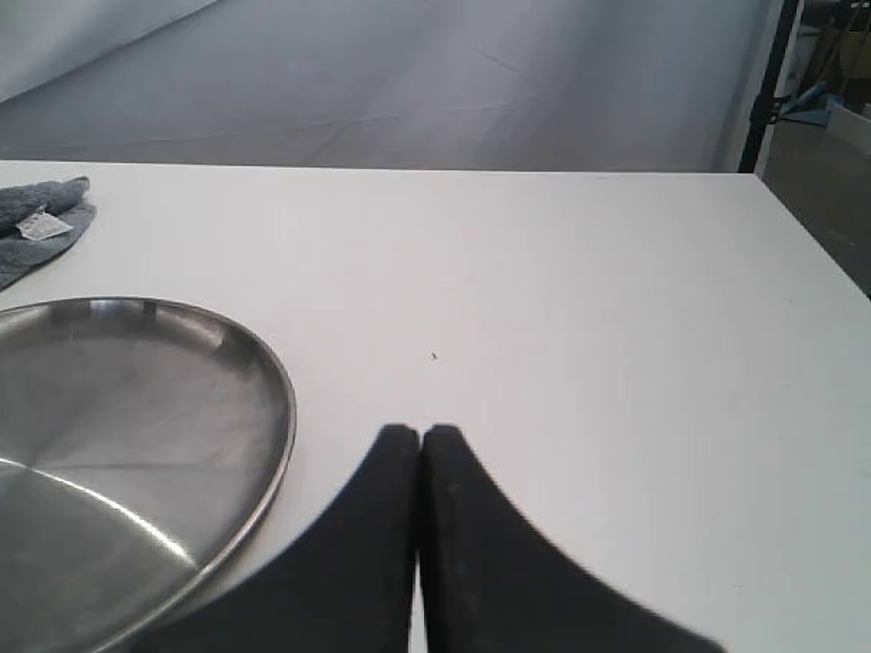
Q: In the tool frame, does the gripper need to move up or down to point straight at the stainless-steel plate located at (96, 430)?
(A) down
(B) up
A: (A)
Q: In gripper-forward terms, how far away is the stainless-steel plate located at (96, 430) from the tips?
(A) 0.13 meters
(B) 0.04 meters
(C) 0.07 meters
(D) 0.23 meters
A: (D)
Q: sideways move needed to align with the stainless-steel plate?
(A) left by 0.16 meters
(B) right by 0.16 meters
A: (A)
